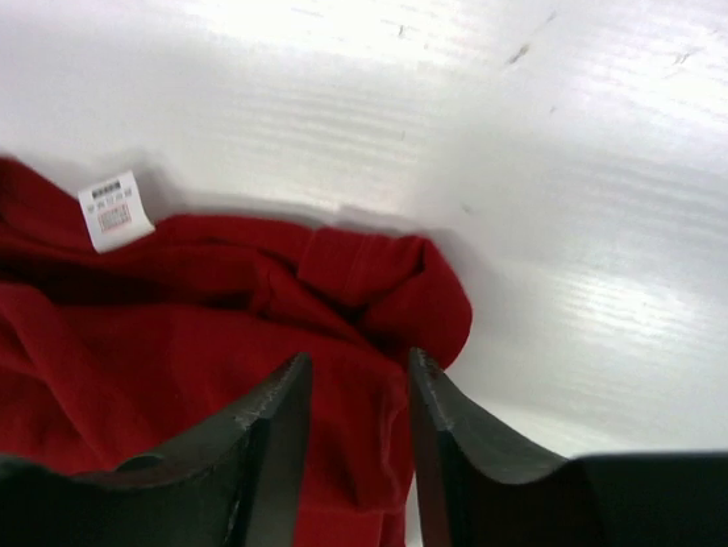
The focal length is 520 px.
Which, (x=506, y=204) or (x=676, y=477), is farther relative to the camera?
(x=506, y=204)

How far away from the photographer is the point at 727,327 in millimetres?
166

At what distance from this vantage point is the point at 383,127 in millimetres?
175

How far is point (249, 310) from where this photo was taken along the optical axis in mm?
200

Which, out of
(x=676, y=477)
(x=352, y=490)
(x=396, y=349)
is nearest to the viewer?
(x=676, y=477)

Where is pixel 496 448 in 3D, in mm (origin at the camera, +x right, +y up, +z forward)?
(20, -27, 78)

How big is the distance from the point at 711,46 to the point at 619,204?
4.7 centimetres

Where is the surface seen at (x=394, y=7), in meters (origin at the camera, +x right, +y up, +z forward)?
(0.009, 0.080, 0.158)

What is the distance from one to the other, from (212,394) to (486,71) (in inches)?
5.26

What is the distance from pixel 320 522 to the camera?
0.190 meters

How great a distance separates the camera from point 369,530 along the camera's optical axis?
0.192m

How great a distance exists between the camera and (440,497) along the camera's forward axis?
0.277 feet

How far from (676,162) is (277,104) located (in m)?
0.129

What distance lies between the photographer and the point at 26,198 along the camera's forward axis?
0.225 metres

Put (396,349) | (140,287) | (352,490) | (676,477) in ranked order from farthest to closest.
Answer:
(140,287), (396,349), (352,490), (676,477)

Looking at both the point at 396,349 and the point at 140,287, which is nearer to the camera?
the point at 396,349

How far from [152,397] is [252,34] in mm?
124

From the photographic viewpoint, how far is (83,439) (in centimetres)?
16.7

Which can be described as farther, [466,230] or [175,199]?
[175,199]

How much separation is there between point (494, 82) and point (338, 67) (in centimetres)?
5.0

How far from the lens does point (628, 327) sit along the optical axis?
17.6 centimetres

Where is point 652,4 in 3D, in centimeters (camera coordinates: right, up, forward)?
(7.7, 7.2, 13.8)

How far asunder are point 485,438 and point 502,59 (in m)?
0.117
